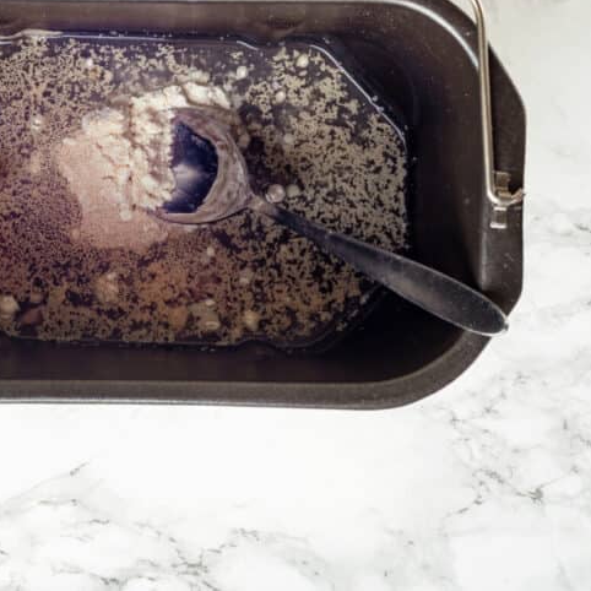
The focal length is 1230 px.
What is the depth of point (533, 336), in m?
0.412
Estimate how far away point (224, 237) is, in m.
0.388
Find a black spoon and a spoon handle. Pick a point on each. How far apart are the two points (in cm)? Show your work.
Black spoon: at (232, 194), depth: about 37.9 cm
Spoon handle: at (399, 274), depth: about 34.6 cm
Offset in the image plane: about 4.9 cm
Depth offset = 37.9 - 34.6 = 3.3 cm
Straight-line distance = sqrt(offset in the image plane^2 + depth offset^2) = sqrt(4.9^2 + 3.3^2) = 5.9 cm
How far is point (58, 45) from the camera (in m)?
0.389
